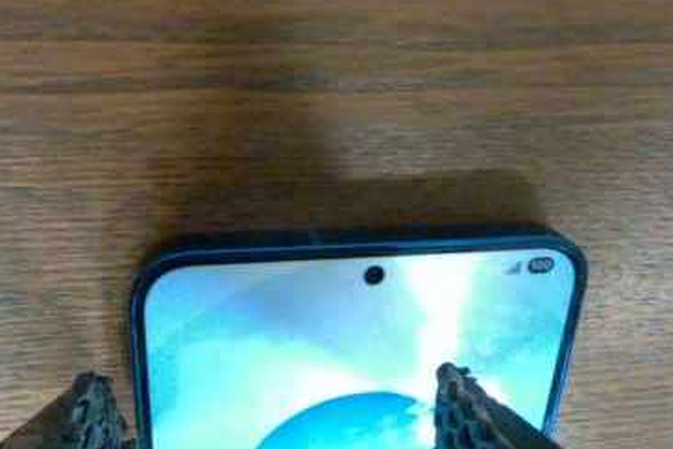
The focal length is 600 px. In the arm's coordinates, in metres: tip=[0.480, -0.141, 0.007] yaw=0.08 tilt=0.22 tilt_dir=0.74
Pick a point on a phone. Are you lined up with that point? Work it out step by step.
Phone: at (298, 329)
Spot straight below the gripper: (268, 384)
Error right in the image ≈ 0.005 m
Error up in the image ≈ 0.010 m
Image right, in the arm's axes = (cos(yaw), sin(yaw)) = (cos(0.08), sin(0.08)) = (0.997, 0.080)
Image up, in the arm's axes = (-sin(yaw), cos(yaw)) = (-0.080, 0.997)
Move = error right * image right + error up * image up = 0.005 * (0.997, 0.080) + 0.010 * (-0.080, 0.997) = (0.004, 0.010) m
Goal = tip + move = (0.480, -0.141) + (0.004, 0.010) = (0.484, -0.131) m
Length of the move = sqrt(0.004^2 + 0.010^2) = 0.011 m
Lined up (within 0.02 m)? 0.011 < 0.02, so yes
